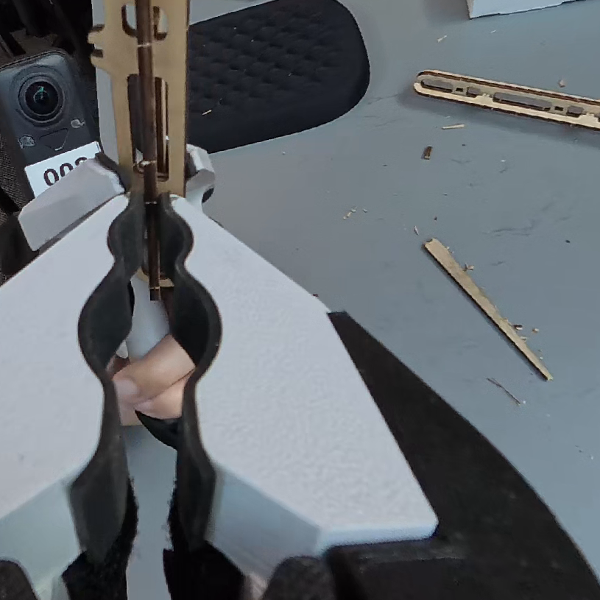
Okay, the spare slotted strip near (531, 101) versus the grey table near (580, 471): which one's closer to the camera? grey table
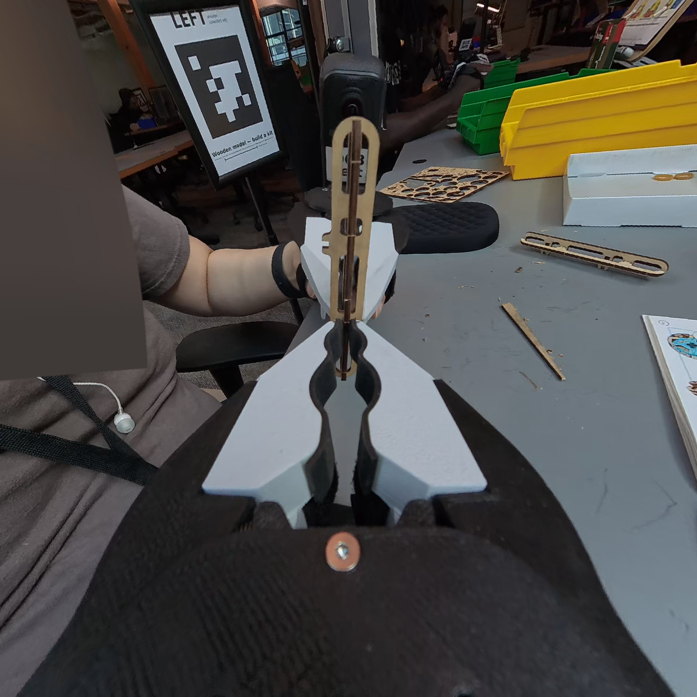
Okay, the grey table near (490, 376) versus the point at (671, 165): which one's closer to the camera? grey table near (490, 376)
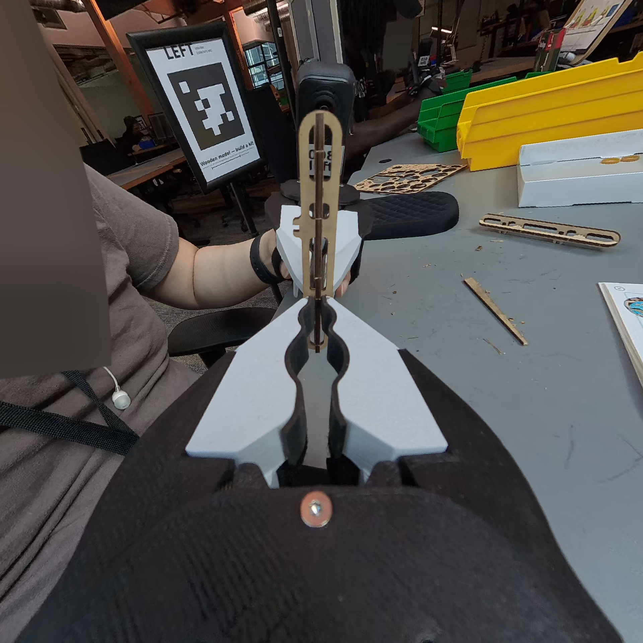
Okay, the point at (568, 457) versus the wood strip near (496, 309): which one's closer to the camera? point at (568, 457)
